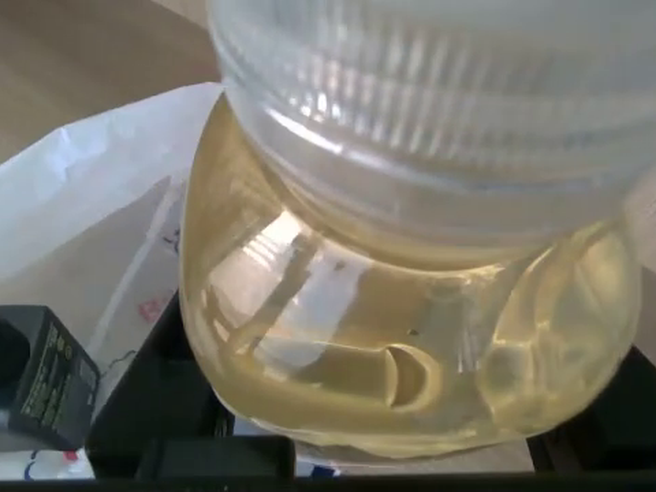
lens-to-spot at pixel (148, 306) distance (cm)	34.1
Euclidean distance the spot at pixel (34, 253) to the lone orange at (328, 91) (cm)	No lone orange in view
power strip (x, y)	Can't see any power strip
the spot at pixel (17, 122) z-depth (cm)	44.7
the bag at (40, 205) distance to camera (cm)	27.0
